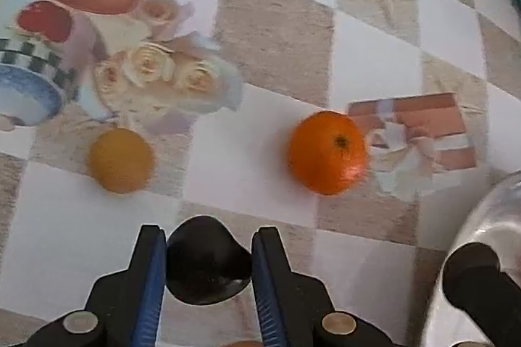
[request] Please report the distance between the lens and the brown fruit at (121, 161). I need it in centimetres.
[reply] About 16.6 centimetres
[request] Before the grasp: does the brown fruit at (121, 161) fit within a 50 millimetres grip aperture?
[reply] Yes
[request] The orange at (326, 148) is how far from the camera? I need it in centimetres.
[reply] About 18.4 centimetres
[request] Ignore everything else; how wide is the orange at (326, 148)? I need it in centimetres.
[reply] About 3.6 centimetres
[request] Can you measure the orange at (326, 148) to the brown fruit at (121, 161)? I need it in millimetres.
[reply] About 85 millimetres
